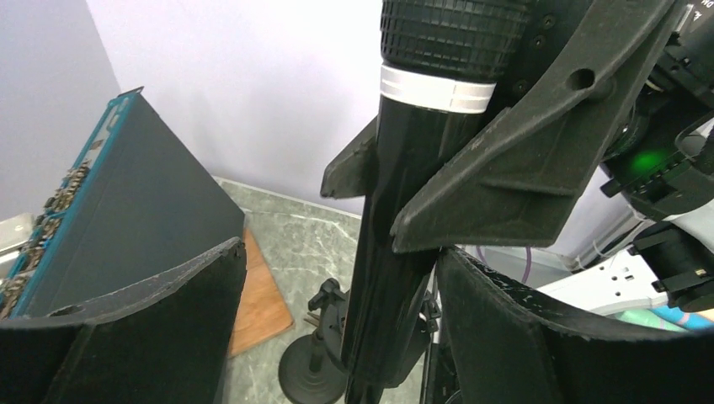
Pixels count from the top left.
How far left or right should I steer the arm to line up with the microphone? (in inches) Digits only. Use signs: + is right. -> 1.3
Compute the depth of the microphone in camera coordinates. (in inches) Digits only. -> 4.1
